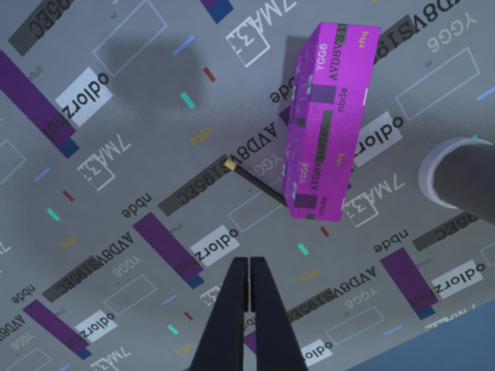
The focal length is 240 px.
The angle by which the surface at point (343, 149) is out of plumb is 90 degrees.
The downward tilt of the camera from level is 73 degrees.
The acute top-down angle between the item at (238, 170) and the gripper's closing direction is 36 degrees.
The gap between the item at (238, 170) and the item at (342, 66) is 8 mm.
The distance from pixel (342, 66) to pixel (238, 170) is 168 mm.
